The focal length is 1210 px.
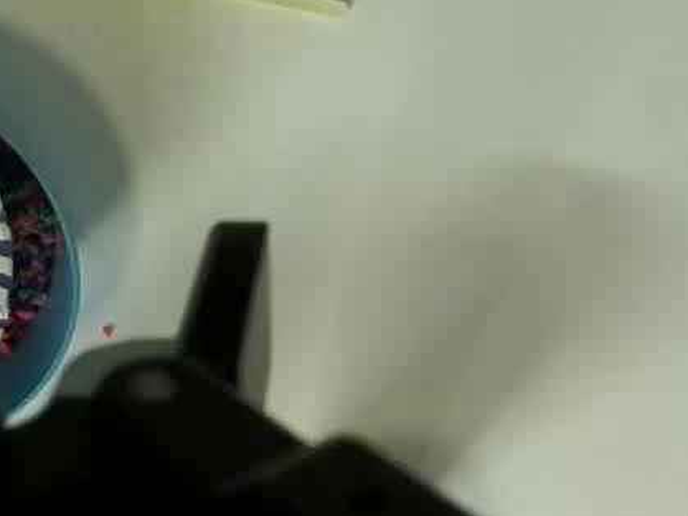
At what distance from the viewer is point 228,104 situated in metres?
0.551

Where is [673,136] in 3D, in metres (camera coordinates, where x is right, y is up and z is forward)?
(0.152, 0.056, 0.551)

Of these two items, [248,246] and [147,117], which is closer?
[248,246]

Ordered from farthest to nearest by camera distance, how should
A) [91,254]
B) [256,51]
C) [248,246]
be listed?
[91,254]
[256,51]
[248,246]

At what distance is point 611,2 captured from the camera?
0.527 metres

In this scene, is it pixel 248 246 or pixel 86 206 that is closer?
pixel 248 246

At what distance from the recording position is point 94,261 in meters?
0.584

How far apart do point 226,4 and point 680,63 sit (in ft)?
0.674

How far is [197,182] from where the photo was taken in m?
0.566

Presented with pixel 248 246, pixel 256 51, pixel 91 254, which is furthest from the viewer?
pixel 91 254

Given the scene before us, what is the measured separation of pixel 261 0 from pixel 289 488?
1.494 ft

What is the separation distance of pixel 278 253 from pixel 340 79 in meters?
0.091

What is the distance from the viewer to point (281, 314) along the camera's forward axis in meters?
0.593

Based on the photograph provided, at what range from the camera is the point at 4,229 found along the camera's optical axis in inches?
19.23

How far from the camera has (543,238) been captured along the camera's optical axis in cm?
57.3

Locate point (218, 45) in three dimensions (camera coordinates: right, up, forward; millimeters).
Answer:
(-57, 96, 539)

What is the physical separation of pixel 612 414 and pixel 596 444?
1.8cm

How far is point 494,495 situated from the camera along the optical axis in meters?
0.633

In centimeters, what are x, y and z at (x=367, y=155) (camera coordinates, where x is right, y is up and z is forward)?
(1.1, 4.8, 55.9)

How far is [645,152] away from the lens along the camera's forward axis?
1.820 feet

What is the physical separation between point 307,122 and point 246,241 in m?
0.408
